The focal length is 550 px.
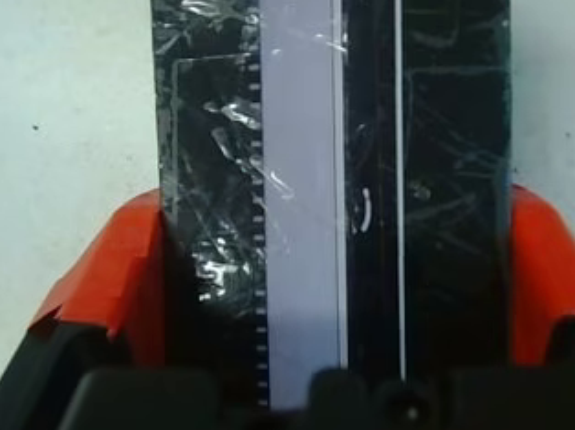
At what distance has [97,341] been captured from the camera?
0.266 ft

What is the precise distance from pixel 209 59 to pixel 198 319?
4.8cm

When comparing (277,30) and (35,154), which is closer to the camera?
(277,30)

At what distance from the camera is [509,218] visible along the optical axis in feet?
0.318

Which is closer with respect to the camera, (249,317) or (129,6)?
(249,317)

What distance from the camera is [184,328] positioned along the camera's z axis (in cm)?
10.5

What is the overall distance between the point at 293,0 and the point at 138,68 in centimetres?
5.1

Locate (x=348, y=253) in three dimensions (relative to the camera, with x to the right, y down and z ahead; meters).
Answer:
(0.011, 0.007, 0.096)

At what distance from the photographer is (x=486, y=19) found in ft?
0.313

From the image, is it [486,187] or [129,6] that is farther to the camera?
[129,6]

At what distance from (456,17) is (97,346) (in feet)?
0.260

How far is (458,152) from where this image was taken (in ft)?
0.316

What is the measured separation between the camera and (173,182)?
0.106m

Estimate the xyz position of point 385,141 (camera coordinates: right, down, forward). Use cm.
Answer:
(1.7, -1.3, 9.7)

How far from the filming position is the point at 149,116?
13.2 cm

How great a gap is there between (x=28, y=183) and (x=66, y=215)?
12 millimetres

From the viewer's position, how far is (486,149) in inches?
3.79

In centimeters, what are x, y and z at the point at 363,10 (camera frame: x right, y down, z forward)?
(1.3, -3.5, 9.6)

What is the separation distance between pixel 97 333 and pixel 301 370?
3.6 centimetres

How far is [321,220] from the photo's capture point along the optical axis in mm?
97

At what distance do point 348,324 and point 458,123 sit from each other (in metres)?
0.041
